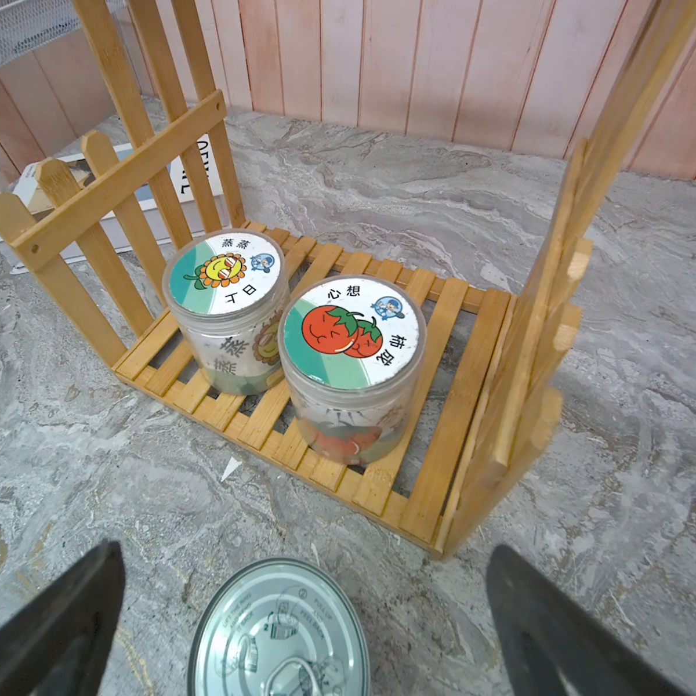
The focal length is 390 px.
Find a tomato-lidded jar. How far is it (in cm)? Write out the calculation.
Location: (351, 327)
Endpoints: (327, 457), (364, 276)
Span in the image = sqrt((364 - 327)**2 + (457 - 276)**2) = 185 px
Real span ~ 11.2 cm
Depth = focal length * real span / span in the image = 390 * 11.2 / 185 = 23.6 cm
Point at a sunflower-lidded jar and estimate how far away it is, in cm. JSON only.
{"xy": [227, 291], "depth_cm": 24.8}
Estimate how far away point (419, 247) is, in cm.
41.4
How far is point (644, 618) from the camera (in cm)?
21.8
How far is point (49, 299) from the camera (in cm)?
43.4
